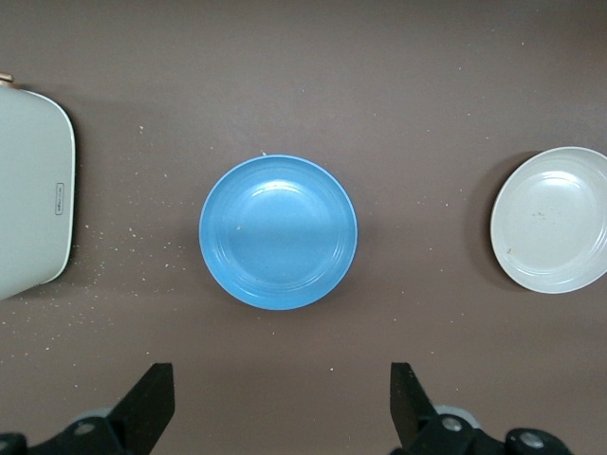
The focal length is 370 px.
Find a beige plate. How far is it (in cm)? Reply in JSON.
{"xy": [551, 219], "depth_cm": 49.8}
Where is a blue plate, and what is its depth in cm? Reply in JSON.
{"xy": [278, 233], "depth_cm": 47.9}
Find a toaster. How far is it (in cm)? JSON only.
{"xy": [33, 195], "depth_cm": 37.3}
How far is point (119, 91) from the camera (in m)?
0.45
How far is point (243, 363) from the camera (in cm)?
51.1
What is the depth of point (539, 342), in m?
0.53
